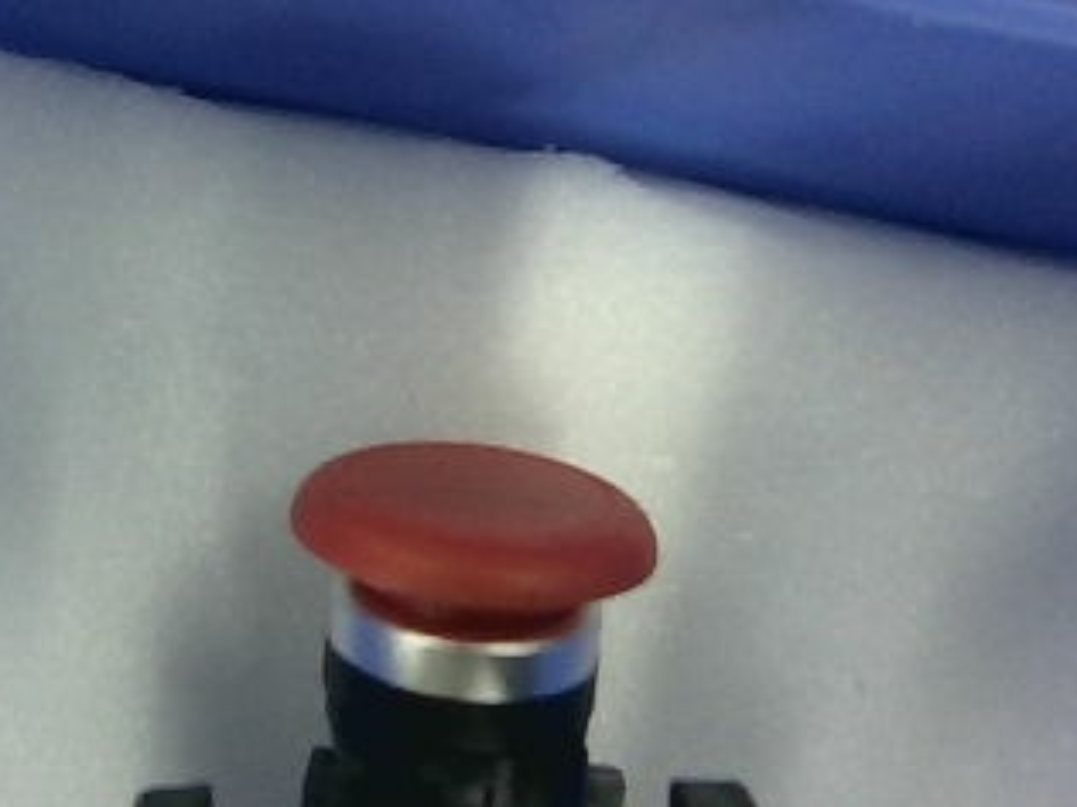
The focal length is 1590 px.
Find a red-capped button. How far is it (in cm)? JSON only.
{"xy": [476, 541], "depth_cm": 15.9}
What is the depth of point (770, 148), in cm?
18.0
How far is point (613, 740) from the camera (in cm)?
19.5
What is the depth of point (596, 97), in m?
0.176
